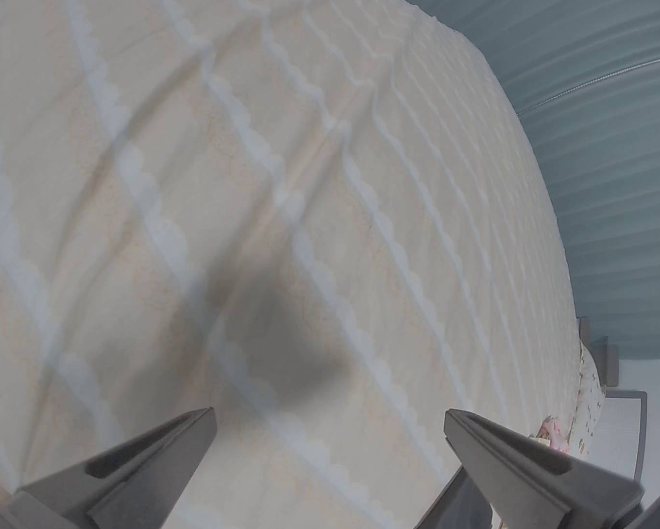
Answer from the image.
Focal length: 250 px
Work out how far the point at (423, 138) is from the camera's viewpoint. 0.26 meters
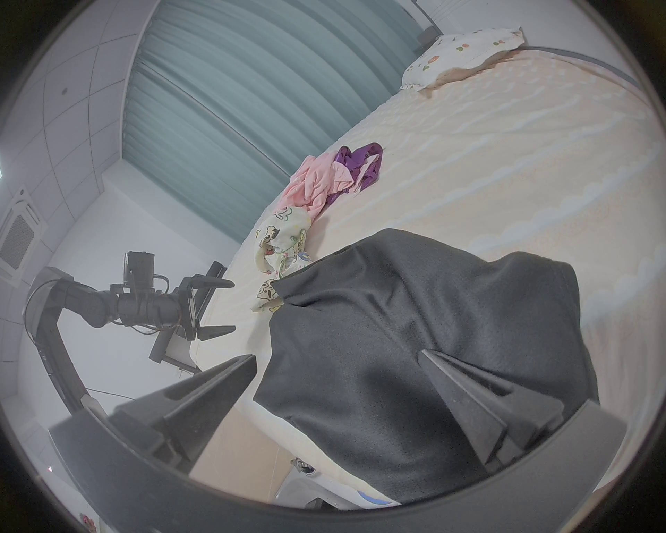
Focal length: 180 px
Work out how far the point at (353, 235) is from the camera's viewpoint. 0.27 meters
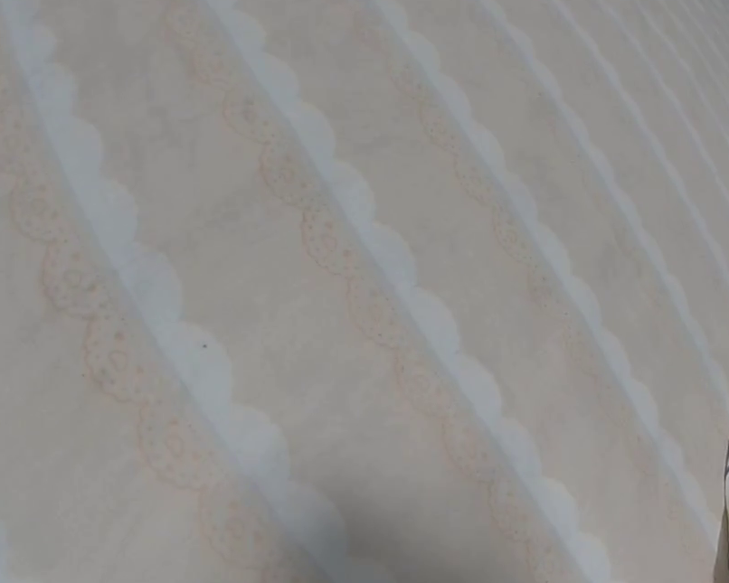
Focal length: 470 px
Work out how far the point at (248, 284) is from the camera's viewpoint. 0.15 meters
